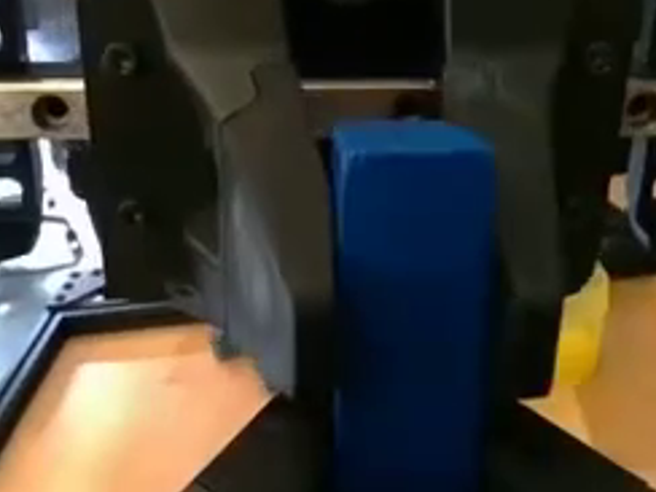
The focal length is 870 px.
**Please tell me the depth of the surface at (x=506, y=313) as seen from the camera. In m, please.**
0.083 meters

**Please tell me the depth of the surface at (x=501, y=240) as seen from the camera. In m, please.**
0.087 meters

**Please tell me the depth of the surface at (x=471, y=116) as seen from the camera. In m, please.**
0.106 meters

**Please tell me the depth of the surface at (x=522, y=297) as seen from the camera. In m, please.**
0.082 meters

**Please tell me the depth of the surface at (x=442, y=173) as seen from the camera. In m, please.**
0.079 meters

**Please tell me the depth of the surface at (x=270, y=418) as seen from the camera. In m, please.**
0.091 meters

